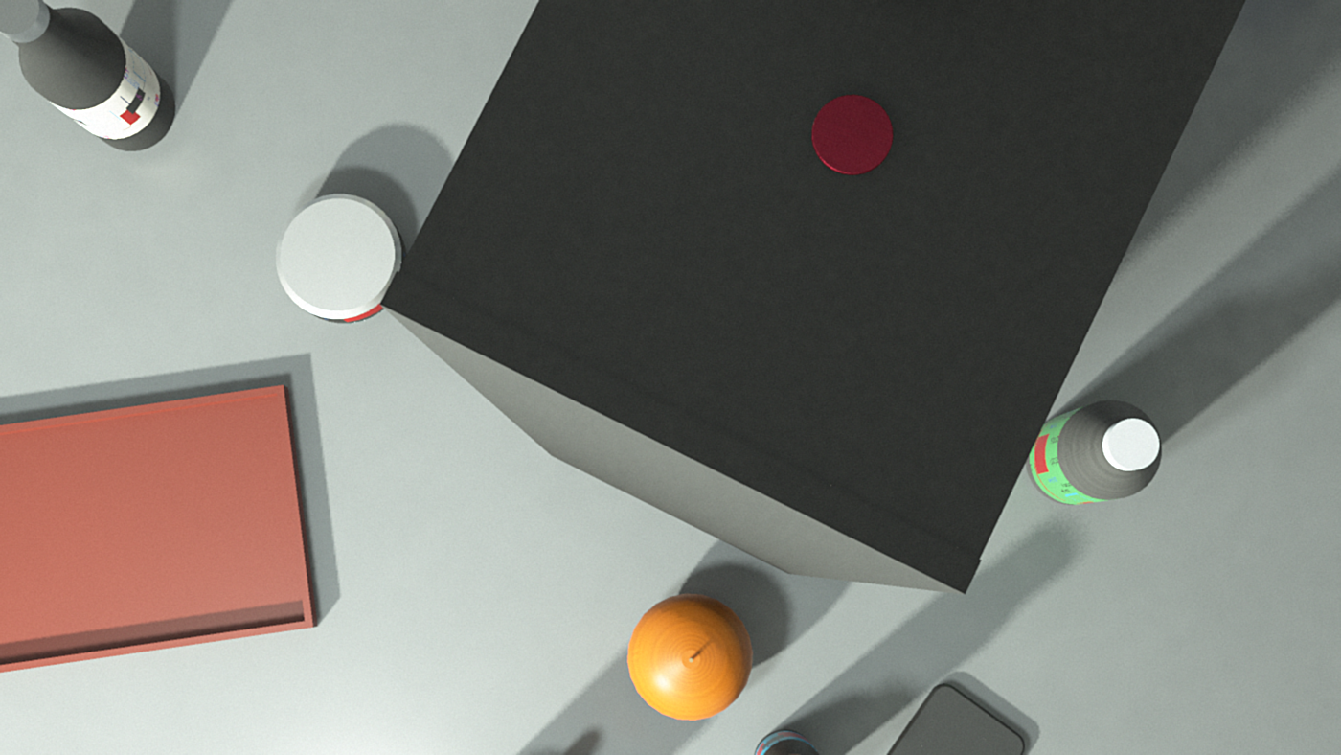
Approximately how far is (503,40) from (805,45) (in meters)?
0.782

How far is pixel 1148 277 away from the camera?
124.7cm

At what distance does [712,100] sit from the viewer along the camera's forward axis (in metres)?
0.508

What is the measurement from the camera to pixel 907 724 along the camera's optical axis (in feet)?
3.978

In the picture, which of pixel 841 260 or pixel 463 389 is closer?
pixel 841 260

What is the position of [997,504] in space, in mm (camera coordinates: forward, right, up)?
(497, 90, -35)

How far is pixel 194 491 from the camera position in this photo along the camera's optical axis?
1228 mm

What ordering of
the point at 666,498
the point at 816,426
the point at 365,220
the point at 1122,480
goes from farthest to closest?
the point at 365,220, the point at 1122,480, the point at 666,498, the point at 816,426

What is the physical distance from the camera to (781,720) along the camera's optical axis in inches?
47.88

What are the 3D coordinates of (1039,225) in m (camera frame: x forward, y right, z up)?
(0.505, 0.103, 0.043)

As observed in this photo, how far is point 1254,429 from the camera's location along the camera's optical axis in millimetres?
1236

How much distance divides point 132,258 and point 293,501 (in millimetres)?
206

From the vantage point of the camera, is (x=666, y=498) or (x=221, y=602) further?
(x=221, y=602)

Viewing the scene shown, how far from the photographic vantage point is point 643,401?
0.499m

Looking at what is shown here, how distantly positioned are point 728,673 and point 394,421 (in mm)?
289

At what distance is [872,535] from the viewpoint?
496mm

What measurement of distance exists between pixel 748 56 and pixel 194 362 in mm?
814
